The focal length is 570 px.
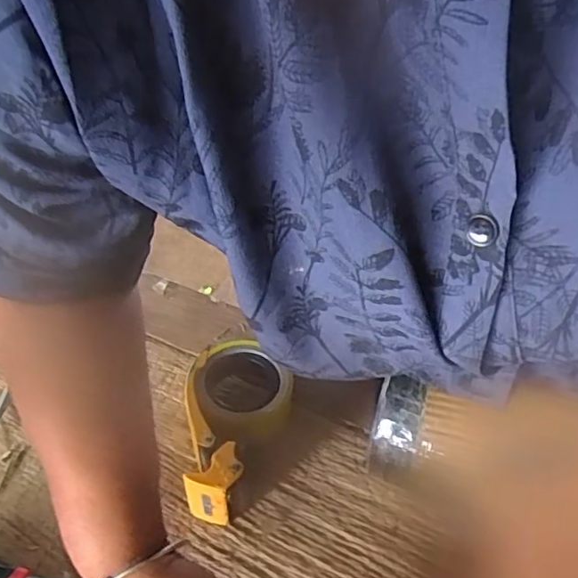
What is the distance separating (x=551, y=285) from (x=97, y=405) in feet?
0.839

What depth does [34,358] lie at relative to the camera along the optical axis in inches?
12.76

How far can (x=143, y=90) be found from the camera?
0.206m

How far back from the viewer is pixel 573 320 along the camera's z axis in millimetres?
233

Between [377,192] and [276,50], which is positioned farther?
[377,192]

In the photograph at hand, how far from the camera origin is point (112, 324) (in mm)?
370

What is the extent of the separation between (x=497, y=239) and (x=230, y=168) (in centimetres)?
10.6

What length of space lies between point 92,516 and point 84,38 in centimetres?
25.8

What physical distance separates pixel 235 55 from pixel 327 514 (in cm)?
41.8

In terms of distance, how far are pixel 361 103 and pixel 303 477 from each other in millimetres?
413

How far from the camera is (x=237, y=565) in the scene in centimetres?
47.5

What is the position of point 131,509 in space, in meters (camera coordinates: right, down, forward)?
(-0.094, 0.131, 0.335)

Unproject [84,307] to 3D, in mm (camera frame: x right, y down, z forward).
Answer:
(-128, 12, 354)

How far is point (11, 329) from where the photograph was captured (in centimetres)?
32.7

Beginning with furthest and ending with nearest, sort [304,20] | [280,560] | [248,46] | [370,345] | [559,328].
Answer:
[280,560], [370,345], [559,328], [248,46], [304,20]

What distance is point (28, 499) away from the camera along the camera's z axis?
516mm

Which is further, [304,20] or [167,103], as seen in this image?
[167,103]

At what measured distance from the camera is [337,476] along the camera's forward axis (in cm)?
53.4

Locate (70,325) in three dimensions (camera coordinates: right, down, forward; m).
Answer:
(-0.132, 0.022, 0.343)

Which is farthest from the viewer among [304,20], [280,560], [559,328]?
[280,560]

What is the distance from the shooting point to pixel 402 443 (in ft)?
1.466

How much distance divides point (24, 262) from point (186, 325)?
36.3 cm

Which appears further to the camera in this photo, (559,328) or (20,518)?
(20,518)
